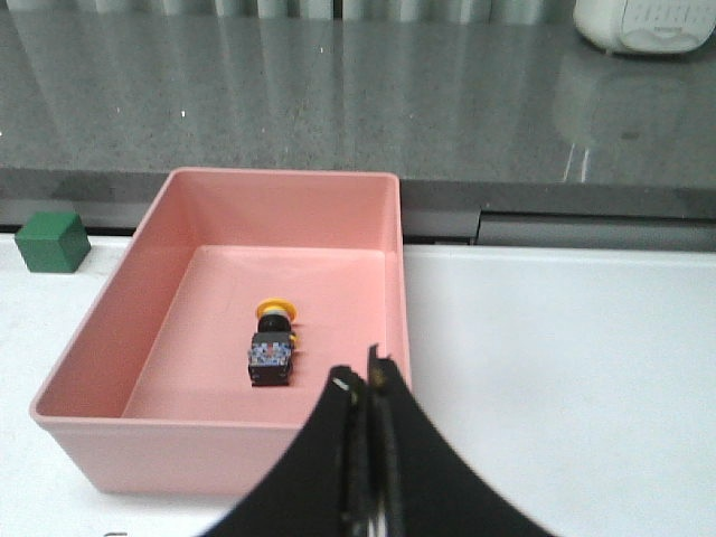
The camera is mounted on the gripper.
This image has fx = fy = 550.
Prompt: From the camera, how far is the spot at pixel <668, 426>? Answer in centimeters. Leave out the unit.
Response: 45.9

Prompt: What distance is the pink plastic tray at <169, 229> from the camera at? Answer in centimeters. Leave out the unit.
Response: 55.5

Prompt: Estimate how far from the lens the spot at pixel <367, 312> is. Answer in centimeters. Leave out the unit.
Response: 55.6

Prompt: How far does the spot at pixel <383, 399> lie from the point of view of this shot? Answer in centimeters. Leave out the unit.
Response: 9.5

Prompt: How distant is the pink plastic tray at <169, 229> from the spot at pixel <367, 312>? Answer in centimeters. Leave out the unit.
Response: 21.6

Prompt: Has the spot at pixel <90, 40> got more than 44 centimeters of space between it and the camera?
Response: Yes.

